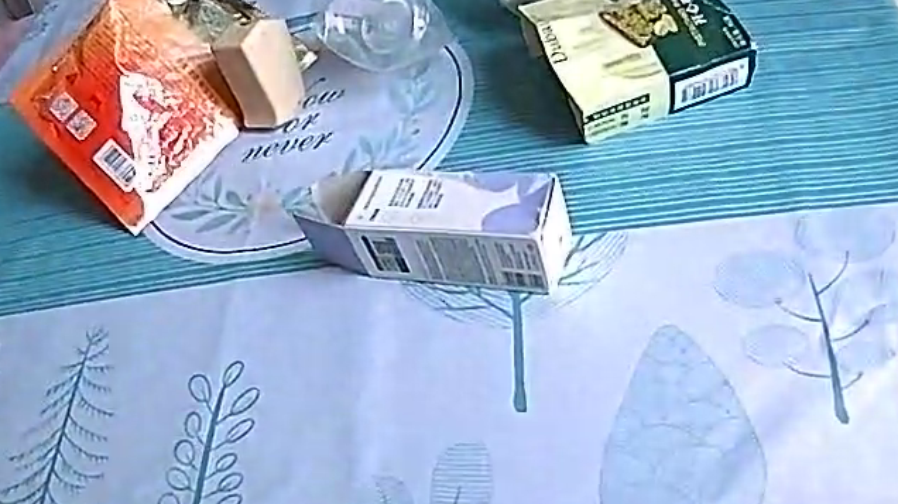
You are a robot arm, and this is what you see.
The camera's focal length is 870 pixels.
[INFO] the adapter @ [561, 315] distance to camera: Not in frame
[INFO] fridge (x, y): Not in this picture
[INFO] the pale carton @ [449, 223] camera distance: 33.4 cm
